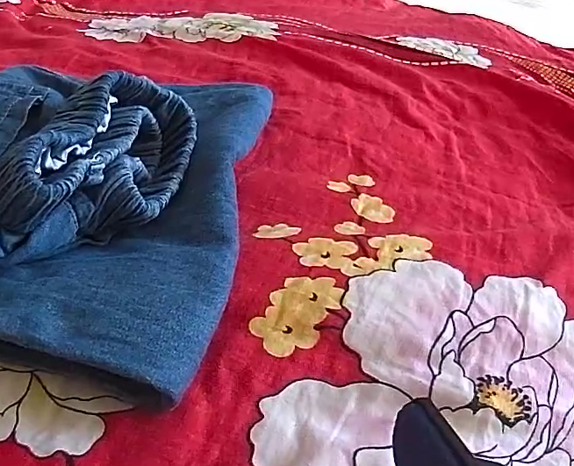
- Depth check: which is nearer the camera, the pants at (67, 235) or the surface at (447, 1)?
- The pants at (67, 235)
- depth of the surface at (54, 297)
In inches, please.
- 7.5 inches
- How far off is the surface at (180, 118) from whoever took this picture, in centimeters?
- 26.4 centimeters
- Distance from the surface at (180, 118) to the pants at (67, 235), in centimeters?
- 8.6 centimeters
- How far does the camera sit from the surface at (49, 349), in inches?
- 6.9 inches
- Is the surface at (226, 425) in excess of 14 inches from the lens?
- No
